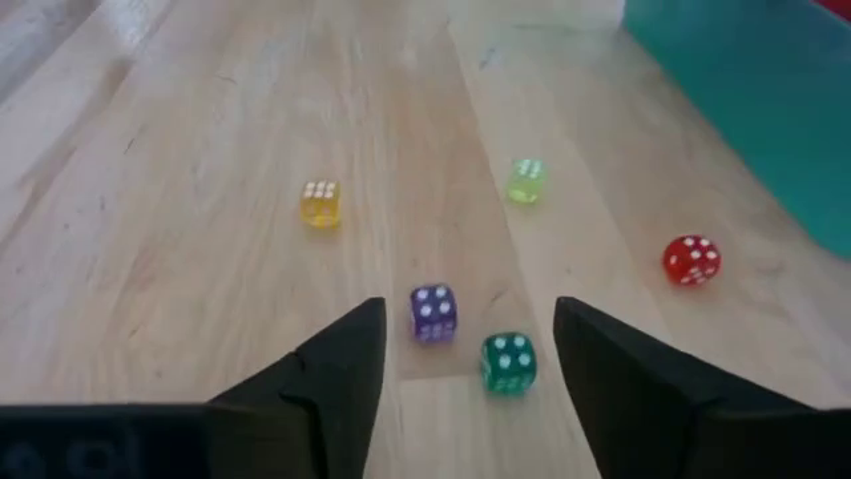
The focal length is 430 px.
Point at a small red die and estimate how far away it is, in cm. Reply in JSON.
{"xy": [692, 260], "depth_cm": 15.9}
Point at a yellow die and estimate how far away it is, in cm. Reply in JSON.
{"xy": [321, 204], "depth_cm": 17.1}
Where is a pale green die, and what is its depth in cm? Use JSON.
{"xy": [528, 180], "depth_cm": 18.6}
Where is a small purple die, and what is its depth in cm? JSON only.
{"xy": [432, 313], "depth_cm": 13.9}
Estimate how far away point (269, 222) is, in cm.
18.0
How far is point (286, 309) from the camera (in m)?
0.15
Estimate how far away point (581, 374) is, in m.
0.09
